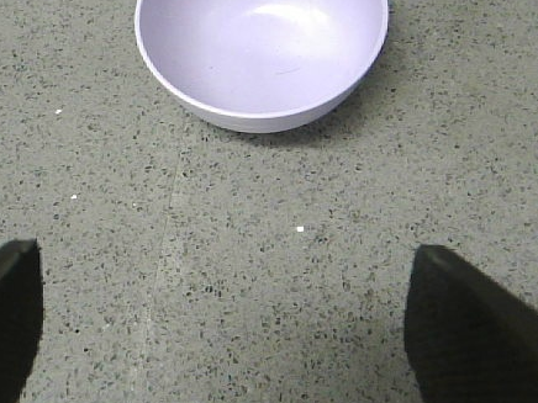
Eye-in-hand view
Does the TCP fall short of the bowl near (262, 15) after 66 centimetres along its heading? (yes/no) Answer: no
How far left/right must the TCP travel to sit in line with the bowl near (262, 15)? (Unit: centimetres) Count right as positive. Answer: +2.4
